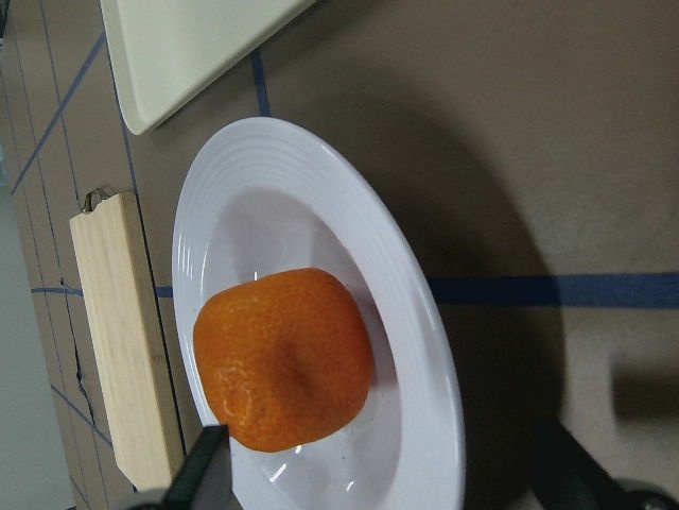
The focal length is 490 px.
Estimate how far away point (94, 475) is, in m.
0.872
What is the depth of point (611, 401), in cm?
14.3
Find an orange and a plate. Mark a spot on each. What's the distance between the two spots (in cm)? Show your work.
Orange: at (281, 344), depth ≈ 17.5 cm
Plate: at (272, 201), depth ≈ 22.3 cm
Gap in the image plane ≈ 5.7 cm
Depth gap = 22.3 − 17.5 = 4.8 cm
Distance = √(gap in the image plane² + depth gap²) = √(5.7² + 4.8²) = 7.5 cm
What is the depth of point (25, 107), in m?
0.813
